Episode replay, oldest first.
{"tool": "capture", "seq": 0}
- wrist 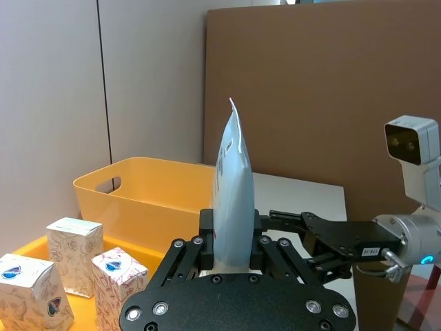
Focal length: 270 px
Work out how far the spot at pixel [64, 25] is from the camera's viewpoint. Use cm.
43.7 cm.
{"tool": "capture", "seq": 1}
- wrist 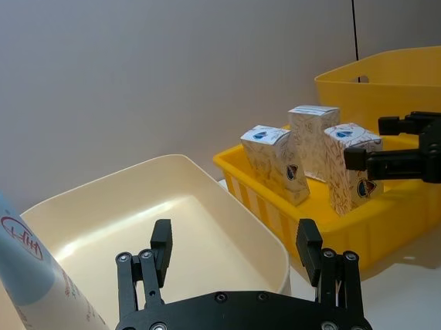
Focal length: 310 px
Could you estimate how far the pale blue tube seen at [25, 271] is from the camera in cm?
17.9 cm.
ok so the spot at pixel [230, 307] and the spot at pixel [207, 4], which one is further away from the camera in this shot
The spot at pixel [207, 4].
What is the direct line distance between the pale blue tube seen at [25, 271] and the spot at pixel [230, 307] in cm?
13.5 cm.
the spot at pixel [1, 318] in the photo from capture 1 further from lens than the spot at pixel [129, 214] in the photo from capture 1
No.
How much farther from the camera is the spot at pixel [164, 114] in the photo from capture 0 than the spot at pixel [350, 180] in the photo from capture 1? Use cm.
45.5 cm.
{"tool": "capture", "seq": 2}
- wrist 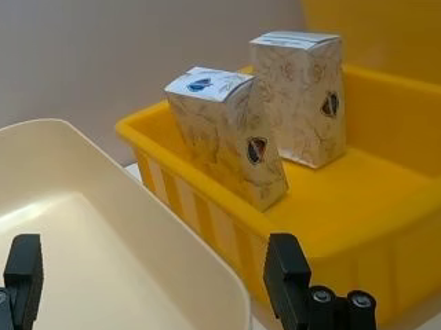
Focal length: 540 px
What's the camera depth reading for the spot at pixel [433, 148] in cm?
39.2 cm.
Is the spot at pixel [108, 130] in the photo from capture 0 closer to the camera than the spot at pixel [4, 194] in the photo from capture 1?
No.
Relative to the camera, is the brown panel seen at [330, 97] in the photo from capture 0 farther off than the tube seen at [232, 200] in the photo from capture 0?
Yes.
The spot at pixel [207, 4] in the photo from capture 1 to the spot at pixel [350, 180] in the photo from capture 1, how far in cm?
32.2 cm.
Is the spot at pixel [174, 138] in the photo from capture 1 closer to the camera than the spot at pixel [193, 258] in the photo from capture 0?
No.
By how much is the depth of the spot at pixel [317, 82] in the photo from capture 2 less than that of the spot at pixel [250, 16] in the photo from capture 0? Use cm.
38.2 cm.
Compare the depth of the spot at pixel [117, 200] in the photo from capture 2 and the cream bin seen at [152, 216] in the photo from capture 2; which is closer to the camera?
The cream bin seen at [152, 216] in the photo from capture 2.
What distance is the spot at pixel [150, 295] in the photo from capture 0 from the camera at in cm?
11.9 cm.
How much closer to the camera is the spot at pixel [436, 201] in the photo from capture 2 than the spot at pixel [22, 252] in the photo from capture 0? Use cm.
13.3 cm.
